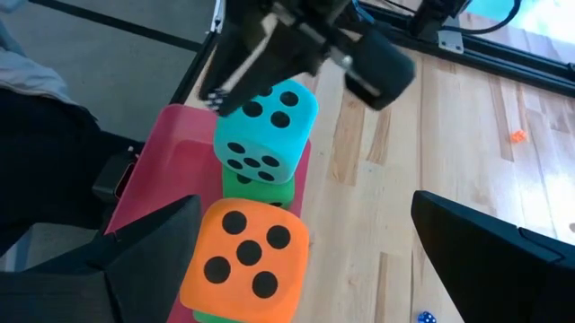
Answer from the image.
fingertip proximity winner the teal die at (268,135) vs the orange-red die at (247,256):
orange-red die
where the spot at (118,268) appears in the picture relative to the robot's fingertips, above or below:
below
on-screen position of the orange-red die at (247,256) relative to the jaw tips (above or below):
below
